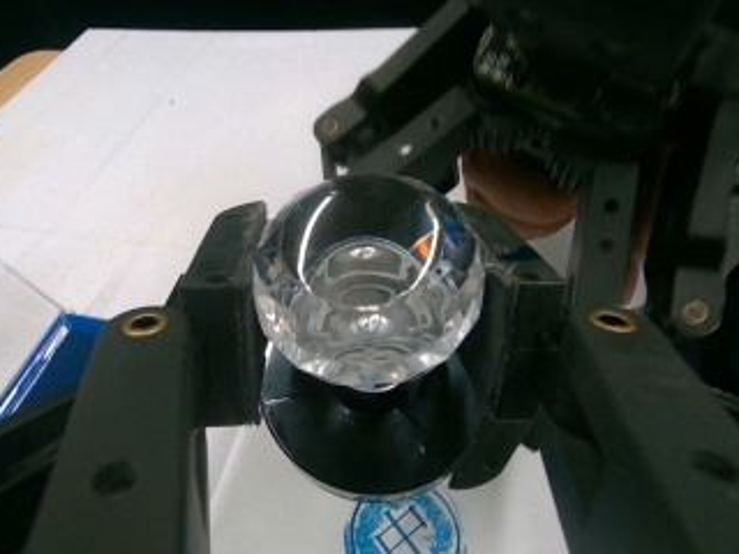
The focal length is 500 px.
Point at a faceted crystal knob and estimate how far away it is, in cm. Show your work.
Pixel: (368, 257)
Endpoints: (369, 176), (369, 391)
Apparent size = 391 - 176 = 215 px
Real size: about 4.1 cm
Depth = focal length * real size / apparent size = 500 * 4.1 / 215 = 9.5 cm
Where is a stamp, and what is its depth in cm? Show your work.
Pixel: (409, 525)
Endpoints: (349, 521), (458, 521)
Apparent size = 458 - 349 = 109 px
Real size: about 4.0 cm
Depth = focal length * real size / apparent size = 500 * 4.0 / 109 = 18.3 cm
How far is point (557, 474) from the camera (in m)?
0.077
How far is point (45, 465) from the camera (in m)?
0.066
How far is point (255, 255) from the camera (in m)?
0.093
